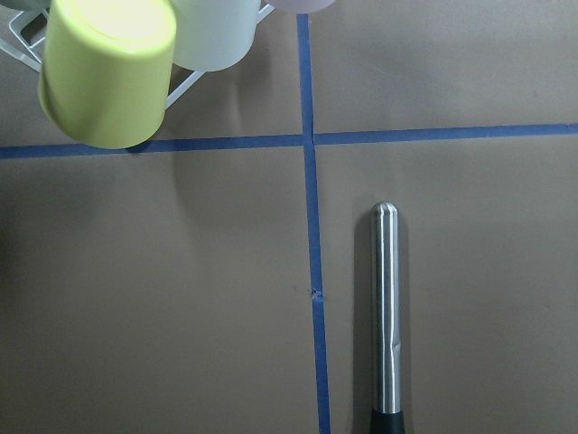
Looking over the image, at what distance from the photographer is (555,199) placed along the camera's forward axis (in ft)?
1.23

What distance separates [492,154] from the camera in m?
0.37

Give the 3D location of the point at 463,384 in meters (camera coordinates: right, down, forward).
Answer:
(0.153, 0.145, 0.369)

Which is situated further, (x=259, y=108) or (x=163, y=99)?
(x=259, y=108)

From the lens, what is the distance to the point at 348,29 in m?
0.36

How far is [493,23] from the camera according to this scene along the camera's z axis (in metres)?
0.37

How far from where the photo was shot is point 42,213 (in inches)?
13.57

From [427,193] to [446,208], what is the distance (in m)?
0.02

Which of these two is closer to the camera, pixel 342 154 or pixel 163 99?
pixel 163 99

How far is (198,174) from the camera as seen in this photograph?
35.3 centimetres

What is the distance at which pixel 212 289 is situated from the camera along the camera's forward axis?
0.35m

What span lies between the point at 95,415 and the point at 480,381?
1.089 ft

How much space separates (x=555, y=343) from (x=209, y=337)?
12.07 inches

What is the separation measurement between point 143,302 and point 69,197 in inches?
4.15

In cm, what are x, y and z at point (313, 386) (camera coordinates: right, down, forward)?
(2.1, 14.3, 36.0)

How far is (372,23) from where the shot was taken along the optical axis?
36.2 cm

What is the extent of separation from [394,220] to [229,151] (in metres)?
0.15

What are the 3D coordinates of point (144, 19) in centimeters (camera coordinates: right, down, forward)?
(-7.1, -9.9, 20.7)

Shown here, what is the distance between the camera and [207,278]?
354 mm

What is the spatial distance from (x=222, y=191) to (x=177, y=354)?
14.2 centimetres
